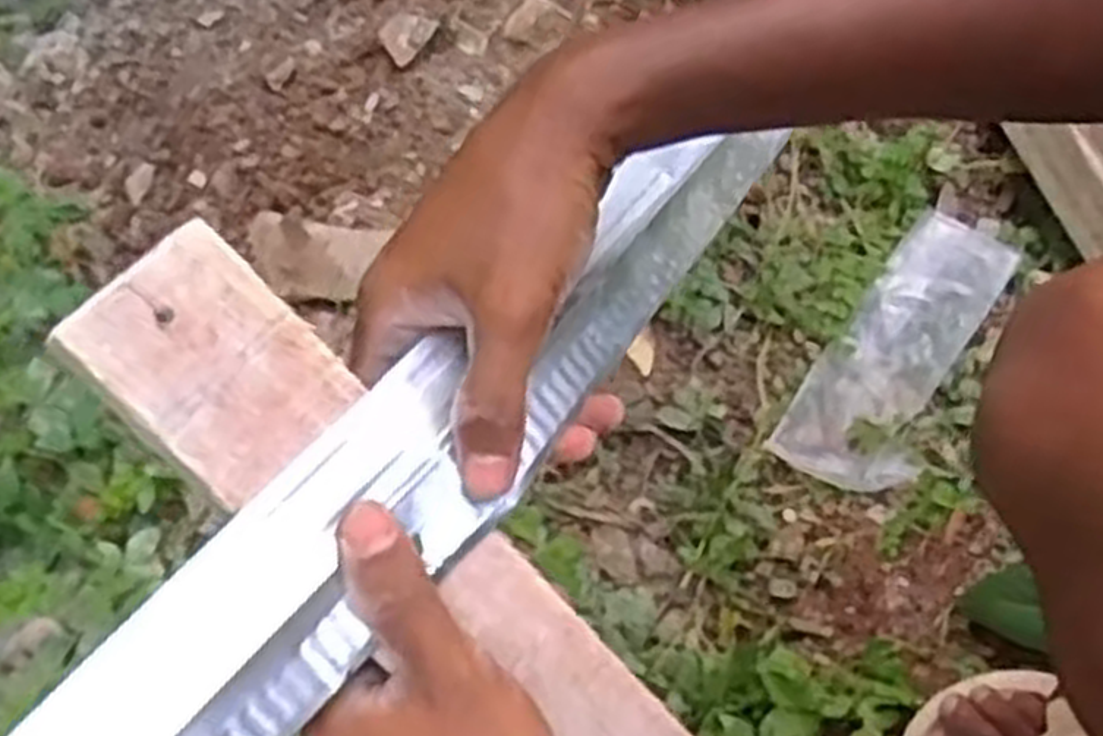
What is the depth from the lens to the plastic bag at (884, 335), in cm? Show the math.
Edge pixels: (984, 222), (827, 483)
True span across the line of sight ≈ 21.4 cm
Span in the image = sqrt((984 - 827)^2 + (483 - 222)^2) = 305 px
Focal length ≈ 1170 px
Depth = focal length * true span / span in the image = 1170 * 21.4 / 305 = 82.1 cm
